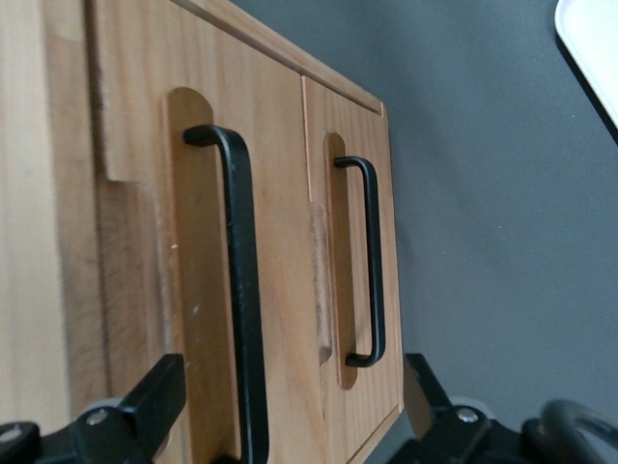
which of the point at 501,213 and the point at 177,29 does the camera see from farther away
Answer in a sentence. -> Checking the point at 501,213 against the point at 177,29, the farther from the camera turns out to be the point at 501,213.
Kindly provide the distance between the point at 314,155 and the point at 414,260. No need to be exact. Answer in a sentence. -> The distance separating the point at 314,155 and the point at 414,260 is roughly 8in.
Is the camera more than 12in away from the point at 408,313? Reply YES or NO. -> YES
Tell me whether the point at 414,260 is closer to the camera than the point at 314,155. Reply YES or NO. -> NO
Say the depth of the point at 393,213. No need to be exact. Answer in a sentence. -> By my estimate, the point at 393,213 is 16in from the camera.
